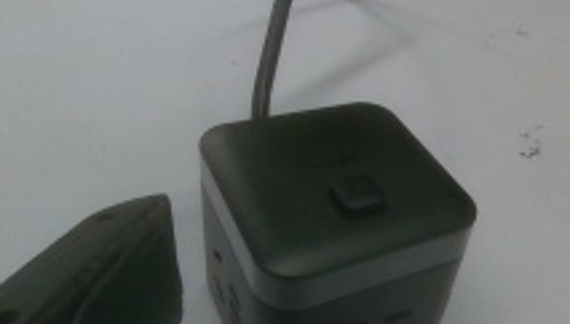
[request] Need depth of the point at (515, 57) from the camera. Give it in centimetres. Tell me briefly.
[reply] Somewhere near 33.1 centimetres.
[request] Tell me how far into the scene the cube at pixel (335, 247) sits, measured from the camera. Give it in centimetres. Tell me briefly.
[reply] 13.0 centimetres, roughly.
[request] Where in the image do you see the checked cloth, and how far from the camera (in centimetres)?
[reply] I can't answer that: there isn't a checked cloth in the photo.
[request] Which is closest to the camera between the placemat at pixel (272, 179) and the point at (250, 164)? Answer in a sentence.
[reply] I can't tell, because I don't see any placemat.
